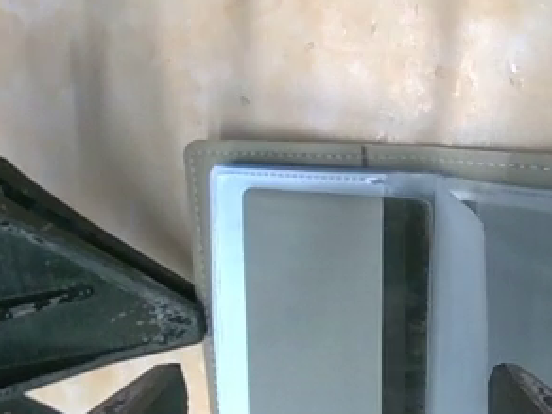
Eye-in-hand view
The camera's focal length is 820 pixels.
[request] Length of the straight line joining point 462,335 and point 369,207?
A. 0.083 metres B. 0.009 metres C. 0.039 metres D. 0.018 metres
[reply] C.
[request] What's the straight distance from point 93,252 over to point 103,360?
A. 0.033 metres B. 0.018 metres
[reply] A.
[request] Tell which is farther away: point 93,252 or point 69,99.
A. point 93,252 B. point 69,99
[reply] B.
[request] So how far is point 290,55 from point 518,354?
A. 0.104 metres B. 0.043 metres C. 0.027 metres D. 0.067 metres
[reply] A.
